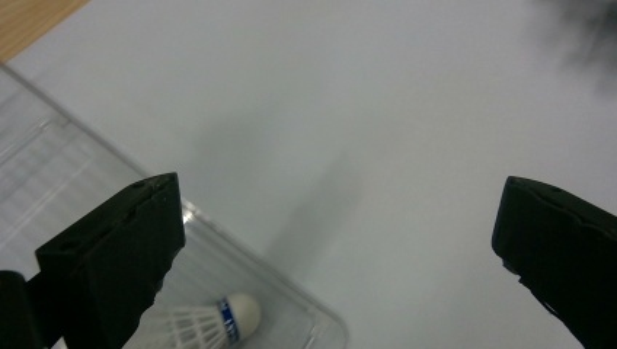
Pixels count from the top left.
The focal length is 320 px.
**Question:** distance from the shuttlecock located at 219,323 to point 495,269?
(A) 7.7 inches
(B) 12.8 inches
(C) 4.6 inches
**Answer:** A

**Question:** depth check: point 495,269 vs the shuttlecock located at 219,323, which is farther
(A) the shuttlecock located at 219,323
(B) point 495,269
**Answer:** B

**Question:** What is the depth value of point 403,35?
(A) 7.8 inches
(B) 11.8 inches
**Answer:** B

